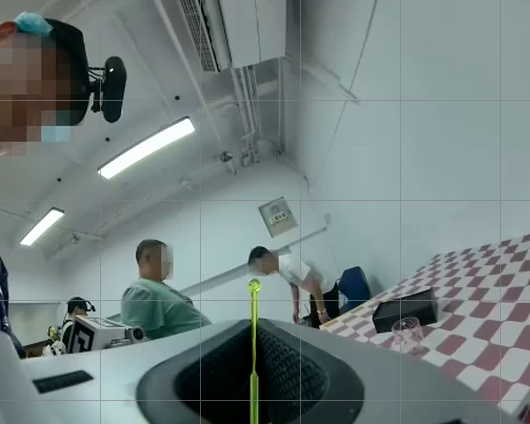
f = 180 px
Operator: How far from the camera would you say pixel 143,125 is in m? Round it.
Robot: 2.0 m
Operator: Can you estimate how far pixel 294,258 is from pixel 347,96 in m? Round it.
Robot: 1.5 m
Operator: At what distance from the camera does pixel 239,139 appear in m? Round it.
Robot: 2.9 m
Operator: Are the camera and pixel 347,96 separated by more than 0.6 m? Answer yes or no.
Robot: yes
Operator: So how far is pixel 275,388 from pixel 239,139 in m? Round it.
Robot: 3.2 m
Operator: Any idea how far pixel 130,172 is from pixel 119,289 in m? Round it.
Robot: 2.3 m
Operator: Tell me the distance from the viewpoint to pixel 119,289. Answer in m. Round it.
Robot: 2.8 m
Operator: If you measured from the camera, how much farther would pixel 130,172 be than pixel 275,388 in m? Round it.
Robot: 2.5 m
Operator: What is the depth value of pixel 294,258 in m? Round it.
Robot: 1.7 m
